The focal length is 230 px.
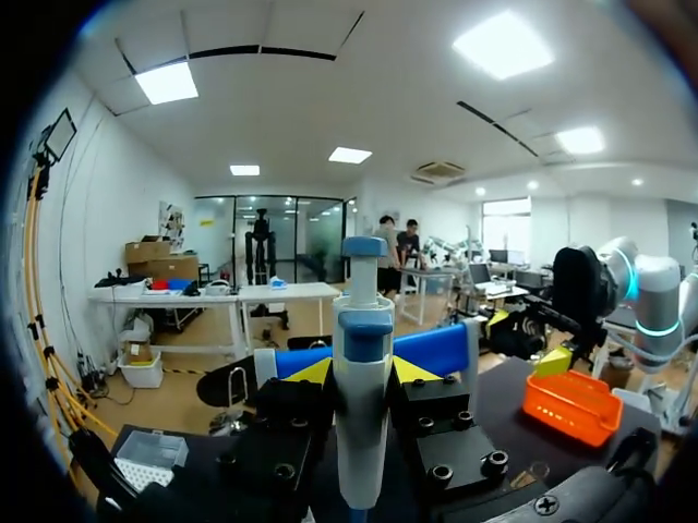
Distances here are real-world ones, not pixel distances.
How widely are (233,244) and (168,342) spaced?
353.8 cm

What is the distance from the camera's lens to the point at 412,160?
356.9cm

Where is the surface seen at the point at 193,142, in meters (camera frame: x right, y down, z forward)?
(-2.428, -1.909, 2.319)

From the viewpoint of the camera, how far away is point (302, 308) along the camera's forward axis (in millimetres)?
3827

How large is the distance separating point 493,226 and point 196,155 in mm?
6977

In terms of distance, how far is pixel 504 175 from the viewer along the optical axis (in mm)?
3356

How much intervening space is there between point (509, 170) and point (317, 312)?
4.22m

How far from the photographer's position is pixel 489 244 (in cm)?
572.5

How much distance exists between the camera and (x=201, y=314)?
9.894ft

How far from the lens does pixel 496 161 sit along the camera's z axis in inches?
119.44

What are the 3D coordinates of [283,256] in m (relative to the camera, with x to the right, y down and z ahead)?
(-1.923, -0.402, 5.574)

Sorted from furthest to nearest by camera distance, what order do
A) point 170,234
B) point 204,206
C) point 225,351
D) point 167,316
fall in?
1. point 204,206
2. point 170,234
3. point 167,316
4. point 225,351

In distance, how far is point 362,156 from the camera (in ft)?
11.49

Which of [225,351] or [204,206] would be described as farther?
[204,206]

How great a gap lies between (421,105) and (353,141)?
129.1cm

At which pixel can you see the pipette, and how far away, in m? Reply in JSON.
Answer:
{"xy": [362, 435], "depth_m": 0.100}

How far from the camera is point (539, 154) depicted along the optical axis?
229.5 centimetres

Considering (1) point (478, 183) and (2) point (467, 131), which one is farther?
(1) point (478, 183)
